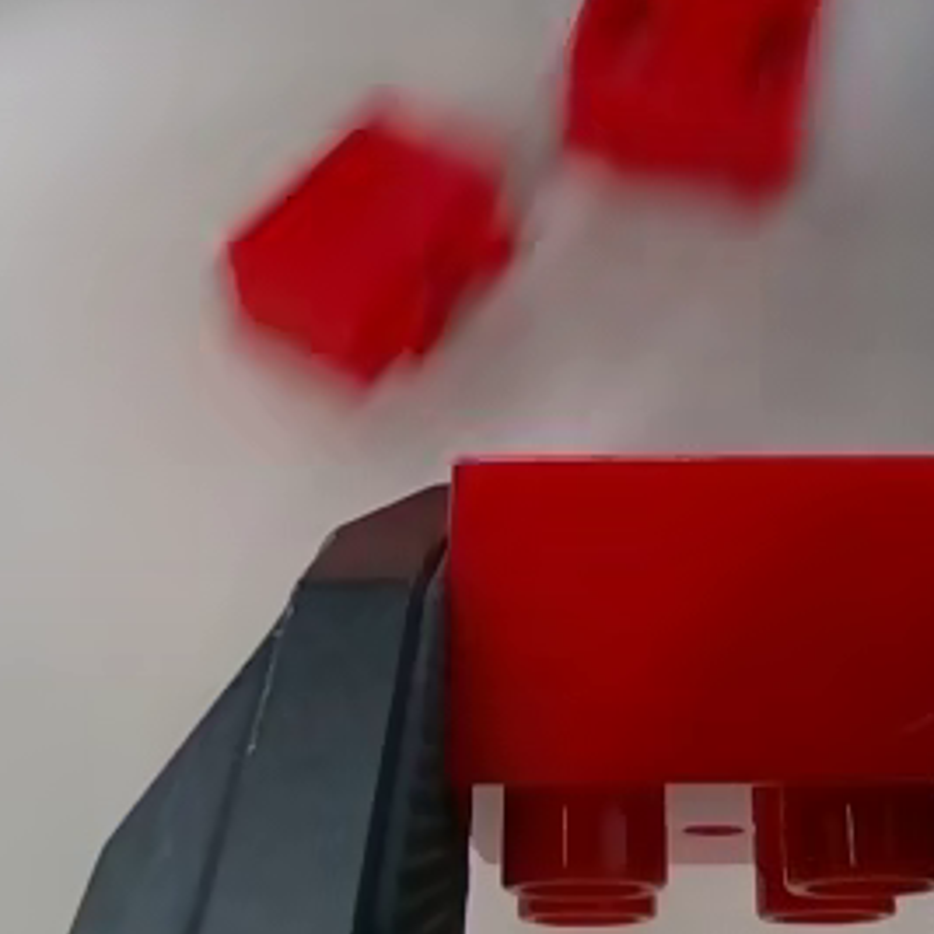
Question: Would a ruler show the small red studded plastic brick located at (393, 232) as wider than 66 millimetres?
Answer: No.

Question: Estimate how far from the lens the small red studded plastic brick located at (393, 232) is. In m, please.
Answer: Depth: 0.167 metres.

